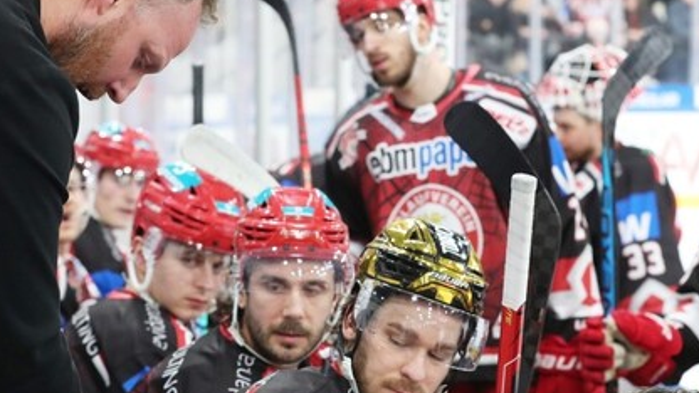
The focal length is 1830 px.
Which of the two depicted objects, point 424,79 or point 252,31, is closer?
point 424,79

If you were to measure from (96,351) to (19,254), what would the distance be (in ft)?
5.00

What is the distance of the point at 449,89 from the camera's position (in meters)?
4.09

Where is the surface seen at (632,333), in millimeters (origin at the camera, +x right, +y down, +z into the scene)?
(590, 285, 3812)

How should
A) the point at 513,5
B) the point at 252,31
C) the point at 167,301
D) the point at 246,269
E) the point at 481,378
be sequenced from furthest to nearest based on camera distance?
the point at 513,5 → the point at 252,31 → the point at 481,378 → the point at 167,301 → the point at 246,269

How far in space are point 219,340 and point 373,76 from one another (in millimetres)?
1406

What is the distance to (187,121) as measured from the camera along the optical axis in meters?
7.14

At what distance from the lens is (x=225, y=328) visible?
9.04ft

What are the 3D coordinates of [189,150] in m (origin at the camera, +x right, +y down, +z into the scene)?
(-0.32, -0.09, 3.65)

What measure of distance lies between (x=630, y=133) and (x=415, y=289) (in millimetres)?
7360

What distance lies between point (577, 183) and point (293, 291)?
1771 mm

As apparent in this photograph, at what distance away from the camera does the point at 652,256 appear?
4431 mm

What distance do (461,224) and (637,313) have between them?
0.42 m

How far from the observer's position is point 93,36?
1.79 metres

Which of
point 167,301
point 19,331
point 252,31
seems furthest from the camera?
point 252,31

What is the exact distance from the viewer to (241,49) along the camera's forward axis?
7.27 m

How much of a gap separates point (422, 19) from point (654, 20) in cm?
667

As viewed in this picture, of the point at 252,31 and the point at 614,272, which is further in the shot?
the point at 252,31

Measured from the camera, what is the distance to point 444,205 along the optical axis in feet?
13.1

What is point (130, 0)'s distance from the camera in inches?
70.5

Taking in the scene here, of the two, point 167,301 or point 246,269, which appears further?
point 167,301

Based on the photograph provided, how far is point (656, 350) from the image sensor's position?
3781 millimetres

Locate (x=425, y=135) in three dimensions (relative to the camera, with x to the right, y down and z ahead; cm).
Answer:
(17, -13, 402)
